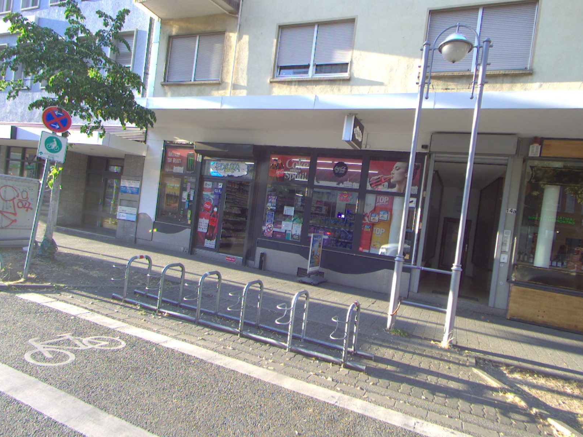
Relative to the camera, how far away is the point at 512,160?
7.33m

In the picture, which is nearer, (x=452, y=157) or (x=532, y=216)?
(x=452, y=157)

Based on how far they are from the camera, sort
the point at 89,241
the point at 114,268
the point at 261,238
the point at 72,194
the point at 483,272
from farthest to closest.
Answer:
the point at 72,194 > the point at 89,241 > the point at 483,272 > the point at 261,238 > the point at 114,268

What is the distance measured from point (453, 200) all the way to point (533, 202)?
8.55ft

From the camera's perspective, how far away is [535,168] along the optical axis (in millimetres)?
7096

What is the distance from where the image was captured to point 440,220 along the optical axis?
513 inches

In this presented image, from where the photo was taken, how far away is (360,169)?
8763 millimetres

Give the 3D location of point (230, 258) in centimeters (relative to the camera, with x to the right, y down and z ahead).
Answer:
(-172, 109, 1030)

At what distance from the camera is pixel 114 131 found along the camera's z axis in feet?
41.0

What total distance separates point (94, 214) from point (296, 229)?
896 centimetres

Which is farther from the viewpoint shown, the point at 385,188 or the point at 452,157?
the point at 385,188

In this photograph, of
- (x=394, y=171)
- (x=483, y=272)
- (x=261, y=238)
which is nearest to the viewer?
(x=394, y=171)

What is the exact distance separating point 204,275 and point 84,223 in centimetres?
894

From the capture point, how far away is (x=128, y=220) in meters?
12.0

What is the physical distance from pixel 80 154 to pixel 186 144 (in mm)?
5575

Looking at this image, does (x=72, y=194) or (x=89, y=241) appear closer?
(x=89, y=241)

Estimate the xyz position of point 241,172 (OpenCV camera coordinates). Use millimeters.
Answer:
(-1404, -1251, 10284)

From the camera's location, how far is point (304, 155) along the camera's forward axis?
30.8ft

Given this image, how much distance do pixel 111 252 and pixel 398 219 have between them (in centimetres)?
747

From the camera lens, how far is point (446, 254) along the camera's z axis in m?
13.2

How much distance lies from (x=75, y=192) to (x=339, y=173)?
35.1ft

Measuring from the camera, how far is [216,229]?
10565 mm

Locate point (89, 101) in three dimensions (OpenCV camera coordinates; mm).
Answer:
(-3770, -2096, 6985)
